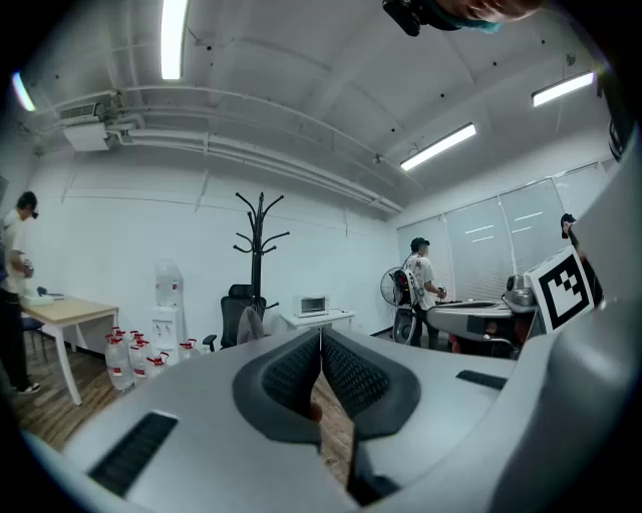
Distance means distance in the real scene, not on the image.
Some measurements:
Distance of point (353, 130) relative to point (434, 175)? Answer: about 6.9ft
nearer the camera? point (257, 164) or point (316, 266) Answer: point (257, 164)
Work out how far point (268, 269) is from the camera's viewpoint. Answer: about 6.8ft
